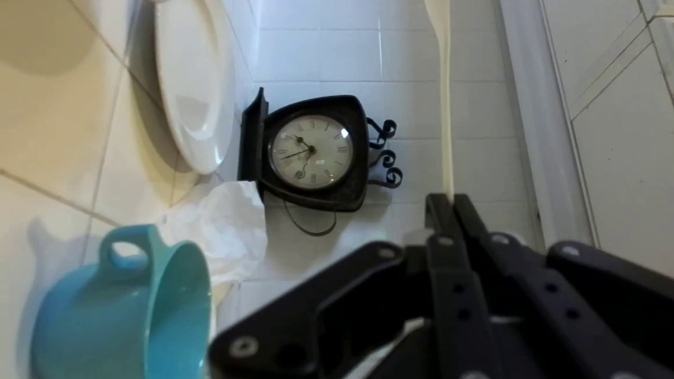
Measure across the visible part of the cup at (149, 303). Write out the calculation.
Actual size ≈ 10.1 cm
Edges: (42, 303), (210, 303)
Size in pixels = 210 - 42 = 168 px
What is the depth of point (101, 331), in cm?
20.3
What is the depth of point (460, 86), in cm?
76.0
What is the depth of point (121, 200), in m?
0.301
